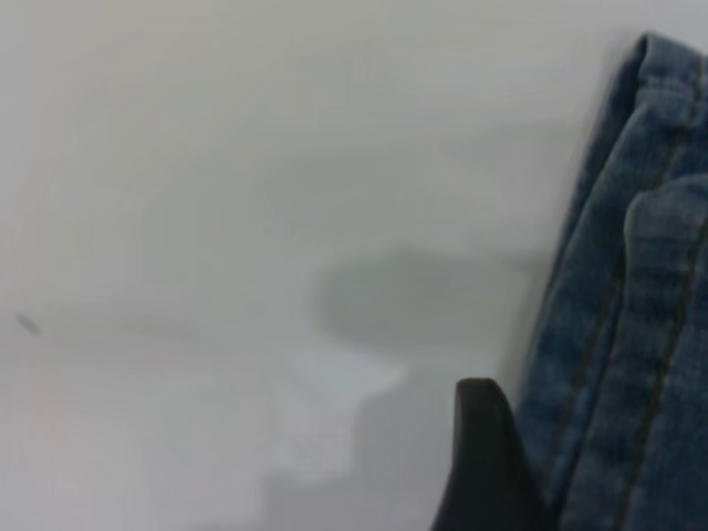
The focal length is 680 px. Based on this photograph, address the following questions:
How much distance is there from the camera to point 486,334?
0.574 feet

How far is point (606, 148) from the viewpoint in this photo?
0.603 feet

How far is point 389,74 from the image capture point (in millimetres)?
190

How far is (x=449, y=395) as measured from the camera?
6.76 inches

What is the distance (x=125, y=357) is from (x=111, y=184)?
4.7cm

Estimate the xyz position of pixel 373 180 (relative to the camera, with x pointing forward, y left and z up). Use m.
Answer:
(0.183, -0.003, 0.025)

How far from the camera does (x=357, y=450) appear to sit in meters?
0.168

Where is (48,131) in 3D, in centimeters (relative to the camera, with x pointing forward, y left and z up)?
(18.5, 8.5, 3.9)

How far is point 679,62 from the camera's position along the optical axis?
182mm

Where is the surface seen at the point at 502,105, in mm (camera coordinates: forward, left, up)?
(189, -39, 47)

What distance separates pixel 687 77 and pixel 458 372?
0.322 feet

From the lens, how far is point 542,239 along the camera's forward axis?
181 millimetres

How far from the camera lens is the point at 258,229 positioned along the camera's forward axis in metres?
0.180

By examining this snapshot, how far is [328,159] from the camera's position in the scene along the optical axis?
0.184 m

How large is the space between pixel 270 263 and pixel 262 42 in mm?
64

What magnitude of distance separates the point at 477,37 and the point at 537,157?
1.54 inches

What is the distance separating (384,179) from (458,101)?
3.1 cm

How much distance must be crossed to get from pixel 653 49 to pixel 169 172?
0.134m
